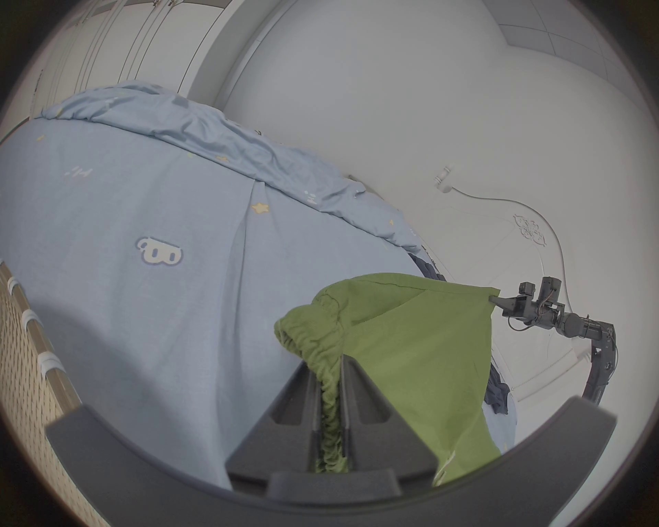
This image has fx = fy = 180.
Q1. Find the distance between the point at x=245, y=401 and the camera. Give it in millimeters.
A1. 108 millimeters

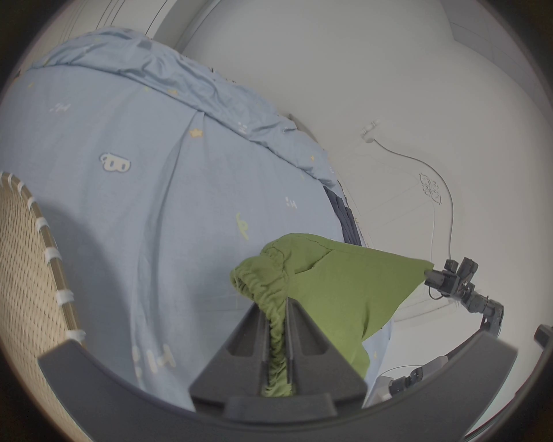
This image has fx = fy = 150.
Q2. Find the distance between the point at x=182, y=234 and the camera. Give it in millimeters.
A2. 180 millimeters

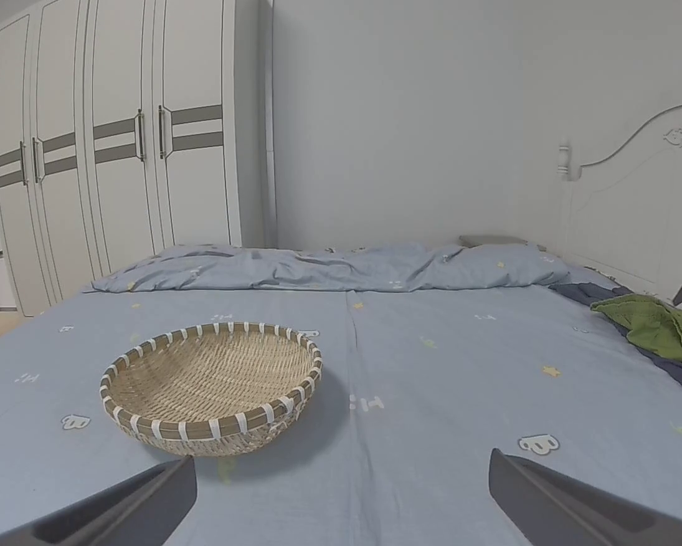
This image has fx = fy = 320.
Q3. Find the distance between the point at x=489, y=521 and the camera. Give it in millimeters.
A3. 231 millimeters

